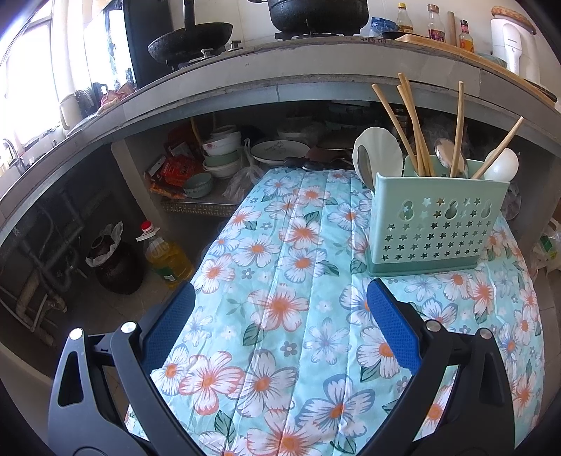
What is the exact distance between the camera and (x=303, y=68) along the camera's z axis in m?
0.280

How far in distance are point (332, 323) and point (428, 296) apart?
0.126 meters

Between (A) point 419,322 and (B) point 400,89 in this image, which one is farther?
(B) point 400,89

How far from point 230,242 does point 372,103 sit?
2.254 feet

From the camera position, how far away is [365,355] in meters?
0.182

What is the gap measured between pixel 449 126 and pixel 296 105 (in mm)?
573

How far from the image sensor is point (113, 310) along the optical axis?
79.3 cm

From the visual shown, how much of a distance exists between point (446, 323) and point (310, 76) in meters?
0.399

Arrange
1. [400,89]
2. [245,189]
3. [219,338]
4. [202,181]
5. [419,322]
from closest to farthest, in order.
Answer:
[419,322]
[400,89]
[219,338]
[245,189]
[202,181]

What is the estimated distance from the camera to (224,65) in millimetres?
303

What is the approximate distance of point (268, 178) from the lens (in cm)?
48.0

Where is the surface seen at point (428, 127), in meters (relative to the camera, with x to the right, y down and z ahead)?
(0.415, -0.271, 0.462)

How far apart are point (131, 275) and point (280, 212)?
0.891 m

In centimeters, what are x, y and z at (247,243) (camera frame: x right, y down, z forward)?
(-5.3, 3.2, 32.8)

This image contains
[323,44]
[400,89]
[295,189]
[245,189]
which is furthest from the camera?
[245,189]

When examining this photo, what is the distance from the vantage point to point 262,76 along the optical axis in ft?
1.002

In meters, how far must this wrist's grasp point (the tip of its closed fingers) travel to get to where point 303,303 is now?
0.133

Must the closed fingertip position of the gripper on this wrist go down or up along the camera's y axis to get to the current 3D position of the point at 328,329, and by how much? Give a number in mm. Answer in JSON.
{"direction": "down", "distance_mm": 84}

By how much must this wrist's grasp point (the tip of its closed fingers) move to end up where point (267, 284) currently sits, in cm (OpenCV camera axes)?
(-1.9, 4.4, 14.0)

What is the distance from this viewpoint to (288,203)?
15.51 inches

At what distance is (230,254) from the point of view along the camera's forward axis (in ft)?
1.037

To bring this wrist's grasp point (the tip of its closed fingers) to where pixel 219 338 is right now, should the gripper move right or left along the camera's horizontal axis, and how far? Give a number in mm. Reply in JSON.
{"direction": "left", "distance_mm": 71}

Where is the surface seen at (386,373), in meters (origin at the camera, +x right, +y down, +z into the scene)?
(0.106, 0.153, 0.161)

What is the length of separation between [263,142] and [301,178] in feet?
1.233

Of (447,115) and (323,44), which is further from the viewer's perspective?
(447,115)

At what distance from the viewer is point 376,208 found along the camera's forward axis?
0.217m

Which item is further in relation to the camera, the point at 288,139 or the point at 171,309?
the point at 288,139
